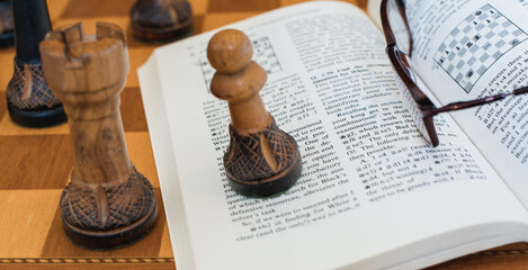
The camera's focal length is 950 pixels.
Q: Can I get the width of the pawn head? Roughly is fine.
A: 18 millimetres.
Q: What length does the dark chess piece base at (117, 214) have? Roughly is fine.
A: 42 millimetres.
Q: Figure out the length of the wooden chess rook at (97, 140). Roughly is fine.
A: 93 millimetres.
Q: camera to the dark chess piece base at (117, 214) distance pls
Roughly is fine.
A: 408 millimetres.
